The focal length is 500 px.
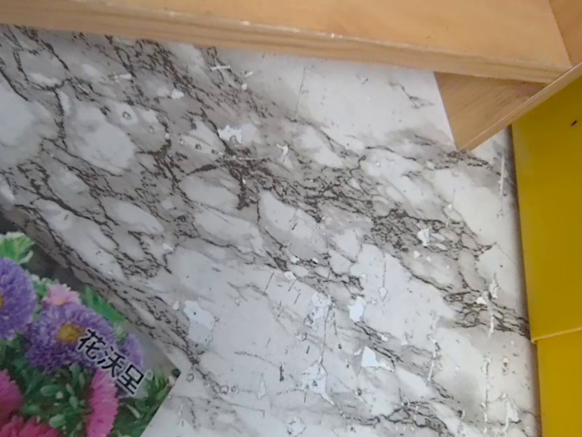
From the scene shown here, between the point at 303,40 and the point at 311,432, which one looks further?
the point at 311,432

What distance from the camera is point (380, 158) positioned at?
28.8cm

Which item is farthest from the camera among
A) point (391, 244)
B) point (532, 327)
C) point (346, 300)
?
point (532, 327)

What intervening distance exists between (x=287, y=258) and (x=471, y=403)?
0.12 metres

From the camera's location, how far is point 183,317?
200mm

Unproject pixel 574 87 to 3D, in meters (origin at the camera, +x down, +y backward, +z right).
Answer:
(-0.068, -0.307, 0.162)

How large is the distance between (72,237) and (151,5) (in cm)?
8.6

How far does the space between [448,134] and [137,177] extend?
199mm

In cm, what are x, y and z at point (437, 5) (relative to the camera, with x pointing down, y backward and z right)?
(-8.2, -22.5, 6.1)

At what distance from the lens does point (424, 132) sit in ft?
1.03

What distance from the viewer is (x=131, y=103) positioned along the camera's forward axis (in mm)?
225

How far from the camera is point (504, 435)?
0.849ft

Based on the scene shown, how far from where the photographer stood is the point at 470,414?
25.3 centimetres

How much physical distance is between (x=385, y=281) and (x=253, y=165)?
8.7cm

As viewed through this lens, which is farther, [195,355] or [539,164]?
[539,164]

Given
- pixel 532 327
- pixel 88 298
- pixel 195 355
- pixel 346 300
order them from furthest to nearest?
pixel 532 327 > pixel 346 300 > pixel 195 355 > pixel 88 298

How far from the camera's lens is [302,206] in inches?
9.82

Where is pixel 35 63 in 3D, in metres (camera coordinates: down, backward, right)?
(-0.059, -0.210, -0.107)

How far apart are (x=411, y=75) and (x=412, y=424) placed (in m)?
0.20

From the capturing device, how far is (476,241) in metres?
0.30

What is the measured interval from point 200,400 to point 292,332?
0.05 m

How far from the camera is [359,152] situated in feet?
0.92
